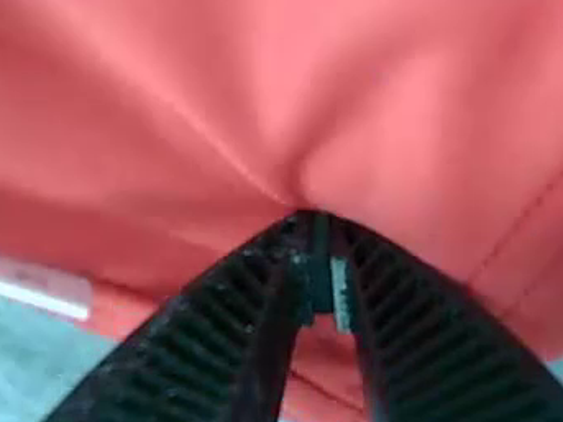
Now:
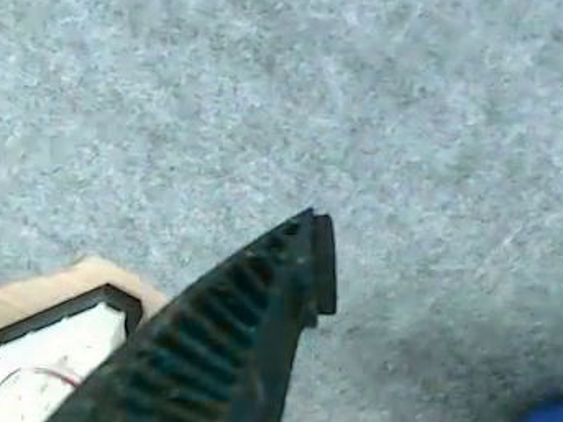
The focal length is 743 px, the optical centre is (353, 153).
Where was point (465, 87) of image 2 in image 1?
hidden
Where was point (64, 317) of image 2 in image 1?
out of view
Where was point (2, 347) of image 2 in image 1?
out of view
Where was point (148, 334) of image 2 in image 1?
on the gripper
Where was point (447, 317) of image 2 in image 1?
out of view
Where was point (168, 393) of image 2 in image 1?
on the gripper
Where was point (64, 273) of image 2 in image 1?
out of view
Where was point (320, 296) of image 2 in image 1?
on the gripper
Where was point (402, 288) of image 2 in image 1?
out of view
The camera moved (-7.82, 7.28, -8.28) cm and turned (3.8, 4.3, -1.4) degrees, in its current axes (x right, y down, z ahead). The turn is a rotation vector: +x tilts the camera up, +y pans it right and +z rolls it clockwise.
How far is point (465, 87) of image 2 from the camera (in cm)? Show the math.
In image 1: hidden, so can't triangulate
Depth ≈ 22.1 cm
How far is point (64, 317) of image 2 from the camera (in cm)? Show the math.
In image 1: out of view, so can't triangulate
Depth ≈ 26.2 cm
